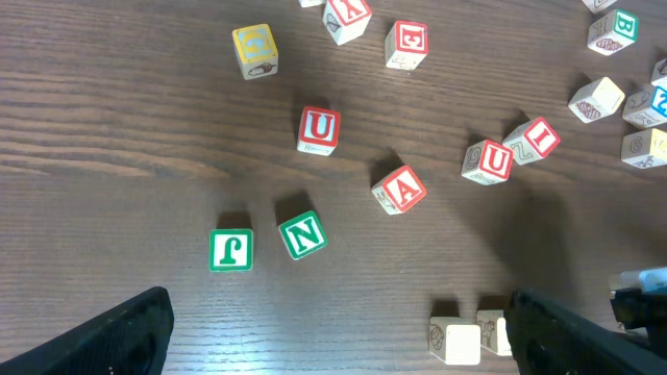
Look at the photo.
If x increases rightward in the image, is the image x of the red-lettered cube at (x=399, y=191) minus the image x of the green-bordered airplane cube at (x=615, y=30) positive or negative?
negative
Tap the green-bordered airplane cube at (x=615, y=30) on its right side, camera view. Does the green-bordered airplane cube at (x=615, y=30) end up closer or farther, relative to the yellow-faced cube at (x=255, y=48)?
closer
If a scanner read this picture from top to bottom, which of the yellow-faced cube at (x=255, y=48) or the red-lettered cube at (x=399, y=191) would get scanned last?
the red-lettered cube
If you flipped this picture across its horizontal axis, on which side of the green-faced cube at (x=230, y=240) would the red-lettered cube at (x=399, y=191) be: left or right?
right
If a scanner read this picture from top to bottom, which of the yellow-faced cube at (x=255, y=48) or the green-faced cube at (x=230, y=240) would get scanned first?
the yellow-faced cube
